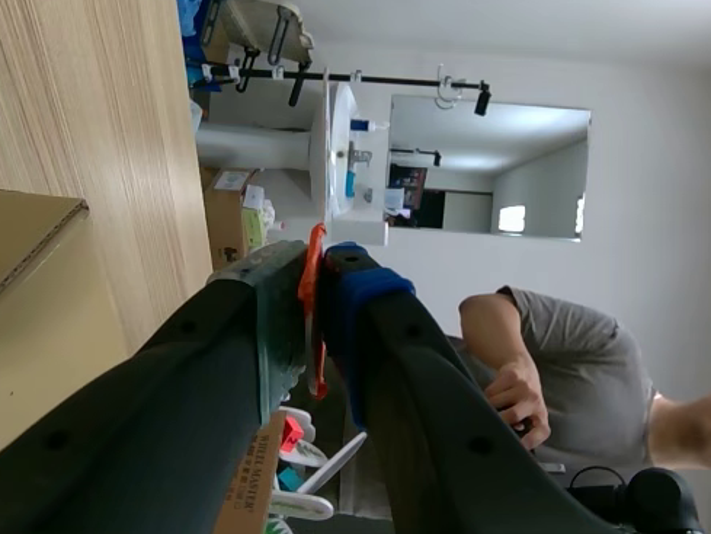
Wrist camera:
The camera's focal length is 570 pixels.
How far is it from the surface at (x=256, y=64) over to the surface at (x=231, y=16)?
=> Around 0.29 meters.
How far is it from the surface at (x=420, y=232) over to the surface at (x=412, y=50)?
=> Around 0.82 meters.
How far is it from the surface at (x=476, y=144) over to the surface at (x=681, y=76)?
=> Around 0.94 meters.
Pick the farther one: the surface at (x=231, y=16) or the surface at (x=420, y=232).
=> The surface at (x=420, y=232).
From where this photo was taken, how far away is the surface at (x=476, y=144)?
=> Around 2.72 meters.
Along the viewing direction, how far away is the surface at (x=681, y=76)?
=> Around 2.43 meters.
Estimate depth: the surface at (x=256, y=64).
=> Around 2.26 meters.
